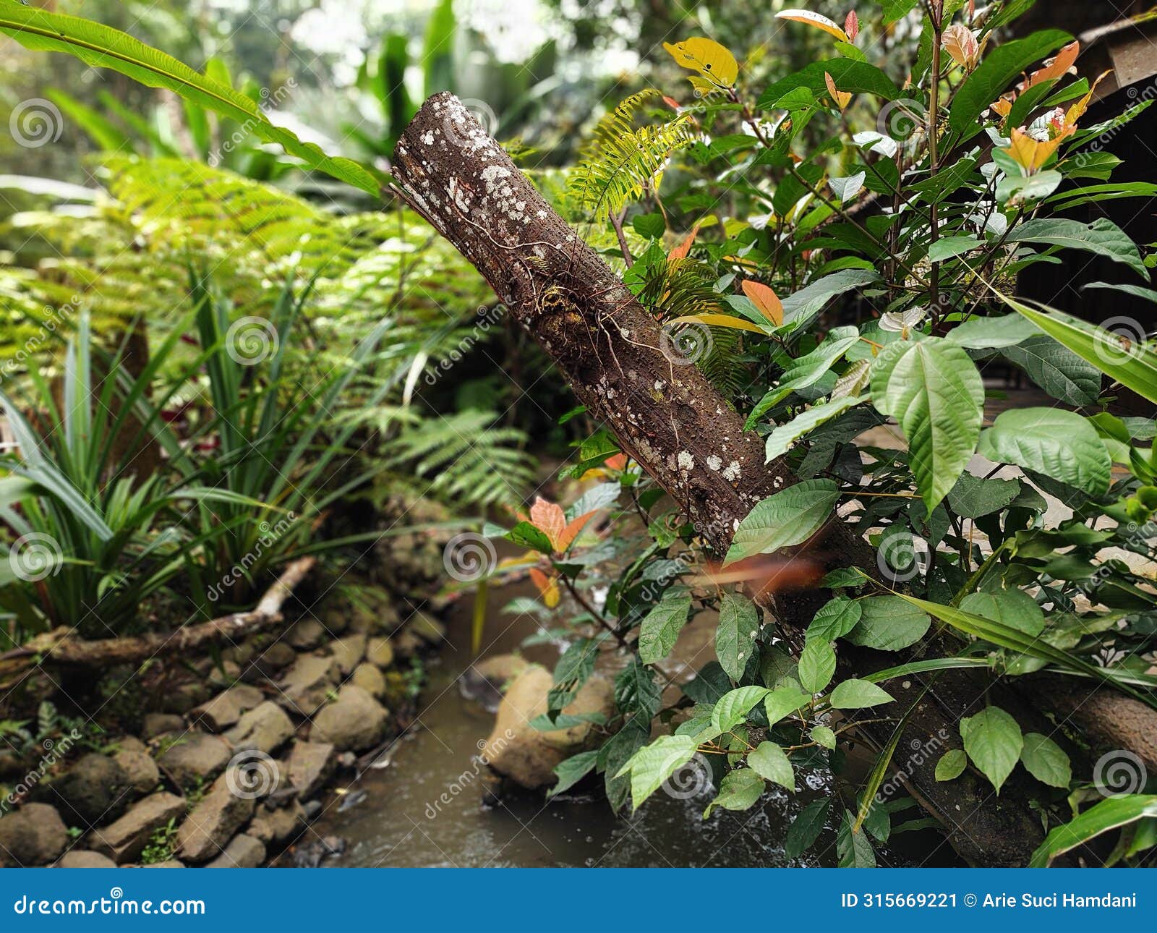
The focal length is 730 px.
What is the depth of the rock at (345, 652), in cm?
251.0
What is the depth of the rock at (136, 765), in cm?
183.6
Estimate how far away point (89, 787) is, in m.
1.755
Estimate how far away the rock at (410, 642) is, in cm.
280.3
